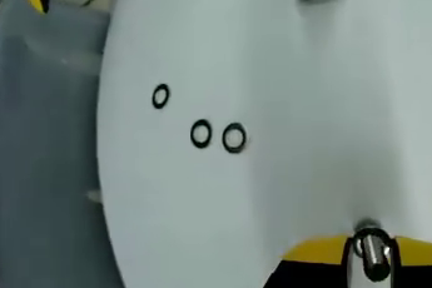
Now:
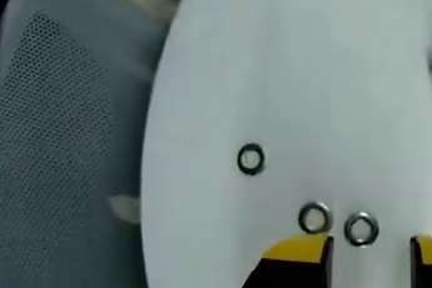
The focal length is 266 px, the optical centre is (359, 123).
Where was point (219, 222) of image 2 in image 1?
[145, 157]
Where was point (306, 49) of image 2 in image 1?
[200, 4]
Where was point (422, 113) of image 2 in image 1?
[290, 32]
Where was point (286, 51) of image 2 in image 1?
[186, 10]
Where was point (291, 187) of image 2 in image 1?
[188, 115]
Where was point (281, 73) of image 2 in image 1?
[182, 28]
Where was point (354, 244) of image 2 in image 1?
[235, 157]
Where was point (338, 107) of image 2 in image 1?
[221, 42]
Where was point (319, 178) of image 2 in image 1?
[207, 103]
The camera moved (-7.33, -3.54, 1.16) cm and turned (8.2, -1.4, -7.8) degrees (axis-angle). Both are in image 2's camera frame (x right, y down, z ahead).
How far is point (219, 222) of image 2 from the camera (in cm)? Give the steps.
In image 1: (145, 157)
Lens distortion: too large to triangulate
Estimated depth ≈ 13.8 cm
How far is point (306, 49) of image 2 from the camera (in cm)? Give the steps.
In image 1: (200, 4)
Lens distortion: too large to triangulate
Estimated depth ≈ 17.3 cm
